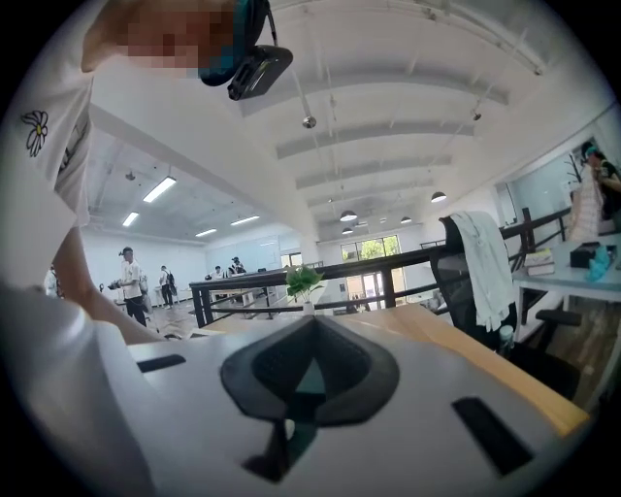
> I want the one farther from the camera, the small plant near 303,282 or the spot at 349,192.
The spot at 349,192.
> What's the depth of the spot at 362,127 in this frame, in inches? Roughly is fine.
106 in.
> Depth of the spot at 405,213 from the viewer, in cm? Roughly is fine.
593 cm.
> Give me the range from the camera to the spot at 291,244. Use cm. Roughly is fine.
544 cm.
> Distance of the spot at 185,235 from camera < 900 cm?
Yes.
